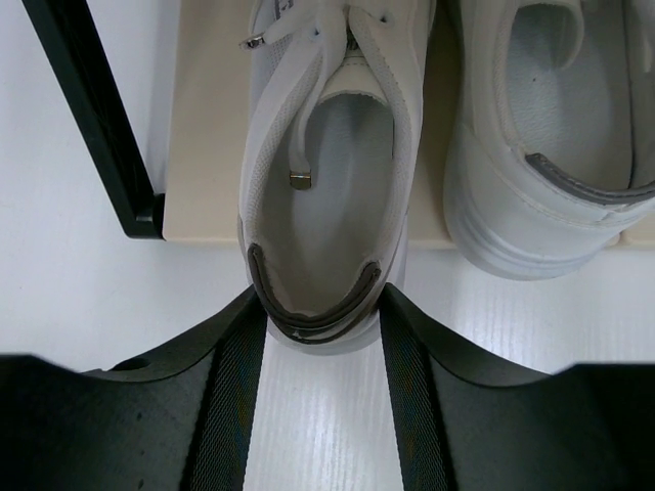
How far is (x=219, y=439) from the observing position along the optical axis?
0.283ft

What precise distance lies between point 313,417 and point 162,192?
0.512 feet

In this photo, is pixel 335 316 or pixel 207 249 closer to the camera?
pixel 335 316

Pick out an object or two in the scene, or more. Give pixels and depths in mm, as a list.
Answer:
- bottom board (205, 153): 212 mm
- white shoe (328, 123): 157 mm

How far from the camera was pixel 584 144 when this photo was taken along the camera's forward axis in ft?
0.60

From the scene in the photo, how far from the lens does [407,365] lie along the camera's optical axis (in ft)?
0.32

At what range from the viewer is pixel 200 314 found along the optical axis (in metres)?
0.23

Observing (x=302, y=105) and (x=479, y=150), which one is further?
(x=479, y=150)

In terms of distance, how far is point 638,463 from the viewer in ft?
0.10

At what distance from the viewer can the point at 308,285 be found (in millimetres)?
145

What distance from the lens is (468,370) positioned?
72 millimetres

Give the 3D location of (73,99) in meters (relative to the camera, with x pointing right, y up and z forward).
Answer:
(-0.114, 0.065, 0.177)

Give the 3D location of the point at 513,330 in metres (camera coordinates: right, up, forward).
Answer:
(0.098, -0.046, 0.212)

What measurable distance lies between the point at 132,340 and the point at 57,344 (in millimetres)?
47

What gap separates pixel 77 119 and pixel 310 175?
11.8 cm

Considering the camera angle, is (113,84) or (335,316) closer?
(335,316)

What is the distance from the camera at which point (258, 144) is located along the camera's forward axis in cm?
12.3

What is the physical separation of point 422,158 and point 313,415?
14.9cm
